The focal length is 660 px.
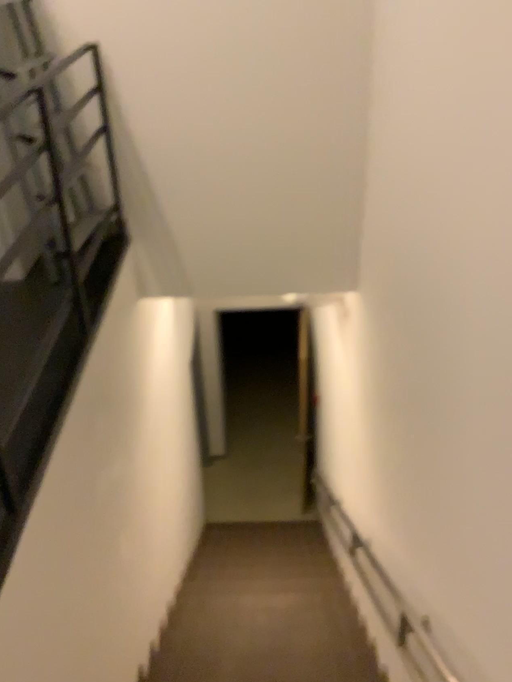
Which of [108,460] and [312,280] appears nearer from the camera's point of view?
[108,460]

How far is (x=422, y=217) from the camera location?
203 cm

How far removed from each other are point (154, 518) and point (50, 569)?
1928 mm

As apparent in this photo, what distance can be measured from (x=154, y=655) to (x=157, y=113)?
2703 millimetres

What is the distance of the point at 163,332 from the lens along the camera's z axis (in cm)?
469

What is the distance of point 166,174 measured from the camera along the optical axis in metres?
3.24

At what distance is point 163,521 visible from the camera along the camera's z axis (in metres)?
4.16

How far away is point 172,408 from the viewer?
4882mm

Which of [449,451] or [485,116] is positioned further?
[449,451]

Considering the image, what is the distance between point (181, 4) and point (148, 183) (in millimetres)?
817

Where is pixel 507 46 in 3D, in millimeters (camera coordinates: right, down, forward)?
(502, -589, 1335)

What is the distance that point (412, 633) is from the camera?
2312 mm

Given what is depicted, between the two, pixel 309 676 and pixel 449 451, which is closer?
pixel 449 451

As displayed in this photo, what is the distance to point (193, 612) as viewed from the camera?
404 centimetres

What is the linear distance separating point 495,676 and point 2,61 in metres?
2.90

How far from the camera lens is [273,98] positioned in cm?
307

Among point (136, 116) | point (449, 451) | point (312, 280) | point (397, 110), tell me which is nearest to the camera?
point (449, 451)

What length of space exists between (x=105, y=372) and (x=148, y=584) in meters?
1.33

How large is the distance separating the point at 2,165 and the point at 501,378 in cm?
202

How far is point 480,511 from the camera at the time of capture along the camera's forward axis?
1589 mm

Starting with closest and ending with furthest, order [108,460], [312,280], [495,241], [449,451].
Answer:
[495,241], [449,451], [108,460], [312,280]

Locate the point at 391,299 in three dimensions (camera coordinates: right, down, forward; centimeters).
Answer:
(52, -16, 253)

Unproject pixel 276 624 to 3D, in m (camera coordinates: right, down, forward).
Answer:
(0.12, 1.65, 3.83)
